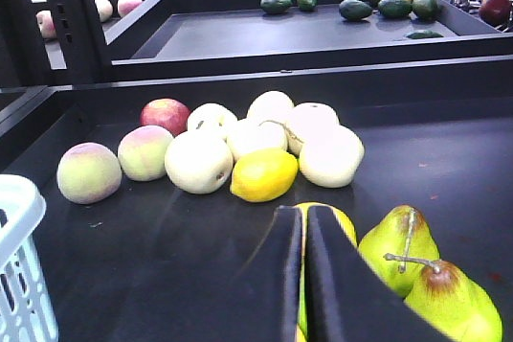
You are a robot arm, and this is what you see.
Q1. Tell me which of the basket at pixel (x=27, y=329) and the apple at pixel (x=88, y=173) sits nearer to the lens.
A1. basket

Q2. With the gripper opened to 1 inch, will the lemon at pixel (x=265, y=171) fit between the fingers? (Y/N)
A2. N

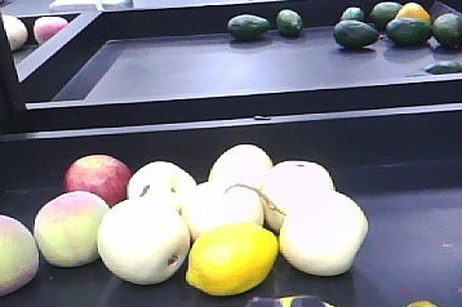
Q3. With the gripper opened to 1 inch, will the apple at pixel (x=142, y=235) fit between the fingers? (Y/N)
A3. N

